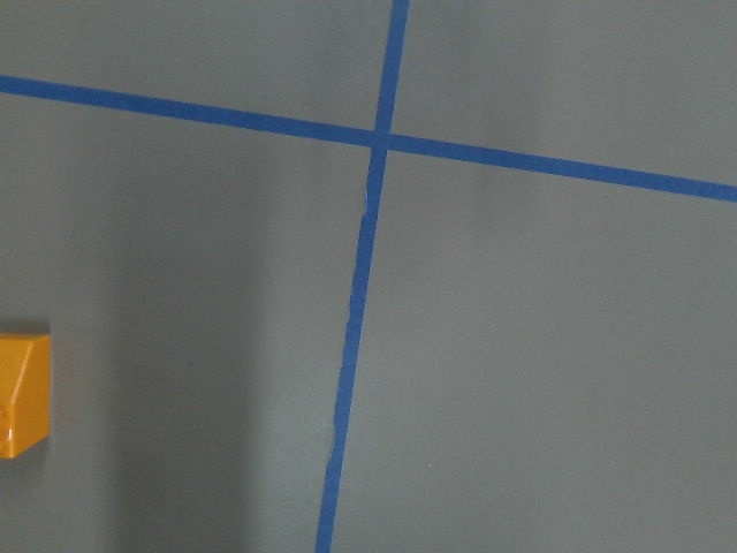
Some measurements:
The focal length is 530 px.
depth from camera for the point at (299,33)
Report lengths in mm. 319 mm
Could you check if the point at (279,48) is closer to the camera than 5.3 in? no
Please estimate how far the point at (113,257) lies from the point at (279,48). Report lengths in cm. 16 cm
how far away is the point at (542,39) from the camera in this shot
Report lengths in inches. 13 in
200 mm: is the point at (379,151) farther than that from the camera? yes
